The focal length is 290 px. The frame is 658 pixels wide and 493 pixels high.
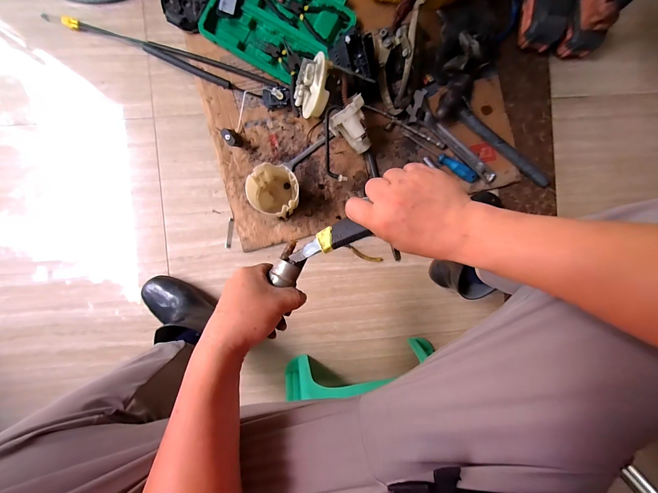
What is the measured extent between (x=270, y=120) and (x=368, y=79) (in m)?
0.236

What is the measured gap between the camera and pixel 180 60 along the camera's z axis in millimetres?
657

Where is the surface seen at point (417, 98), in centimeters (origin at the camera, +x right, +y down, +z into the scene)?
(20.5, -34.2, 67.3)

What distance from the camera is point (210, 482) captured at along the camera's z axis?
236 mm

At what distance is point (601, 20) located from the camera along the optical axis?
620 mm

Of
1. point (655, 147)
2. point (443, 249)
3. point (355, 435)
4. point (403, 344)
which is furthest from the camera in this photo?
point (655, 147)

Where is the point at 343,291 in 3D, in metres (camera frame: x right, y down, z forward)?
(0.034, 0.108, 0.699)

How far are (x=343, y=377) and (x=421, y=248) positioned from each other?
534 millimetres

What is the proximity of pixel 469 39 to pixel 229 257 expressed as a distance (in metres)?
0.717

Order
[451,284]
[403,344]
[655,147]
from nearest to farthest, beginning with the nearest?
[451,284] < [403,344] < [655,147]

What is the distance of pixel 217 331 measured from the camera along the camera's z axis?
0.276 meters

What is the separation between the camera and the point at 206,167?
27.25 inches

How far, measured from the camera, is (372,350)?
0.717m

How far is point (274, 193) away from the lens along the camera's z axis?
673 mm

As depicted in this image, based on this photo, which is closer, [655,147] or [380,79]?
[380,79]

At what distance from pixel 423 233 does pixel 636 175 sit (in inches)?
37.14

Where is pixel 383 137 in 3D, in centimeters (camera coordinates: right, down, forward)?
(13.0, -26.1, 69.7)

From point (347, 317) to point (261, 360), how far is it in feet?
0.771

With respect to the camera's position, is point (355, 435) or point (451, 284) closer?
point (355, 435)

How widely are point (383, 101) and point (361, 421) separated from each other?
646mm

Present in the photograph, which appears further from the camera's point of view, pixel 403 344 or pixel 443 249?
pixel 403 344

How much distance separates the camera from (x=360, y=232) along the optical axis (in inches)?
12.39

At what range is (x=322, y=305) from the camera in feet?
2.281
